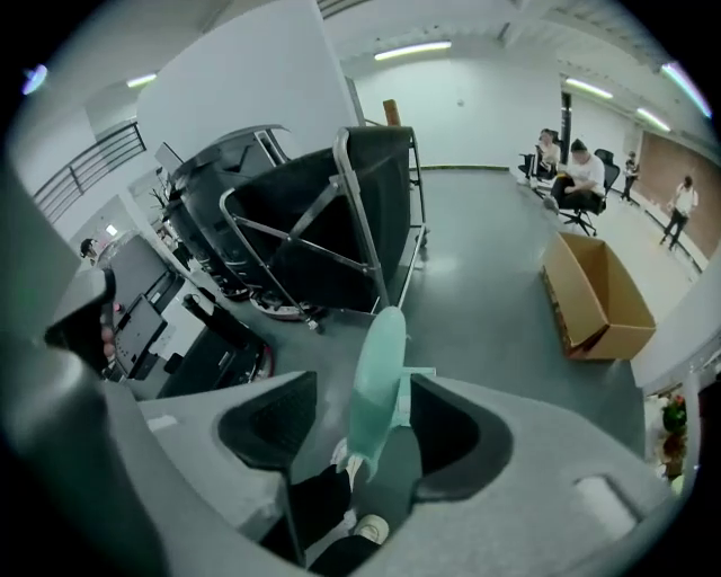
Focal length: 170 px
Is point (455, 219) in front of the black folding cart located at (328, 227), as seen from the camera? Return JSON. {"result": false}
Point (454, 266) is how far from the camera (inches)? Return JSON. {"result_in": 40.1}
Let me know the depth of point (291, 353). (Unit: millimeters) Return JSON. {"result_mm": 889}
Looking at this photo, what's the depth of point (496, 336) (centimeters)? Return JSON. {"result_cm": 66.6}
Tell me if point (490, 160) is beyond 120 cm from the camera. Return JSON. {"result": true}
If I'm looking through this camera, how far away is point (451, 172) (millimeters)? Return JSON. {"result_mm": 2406}
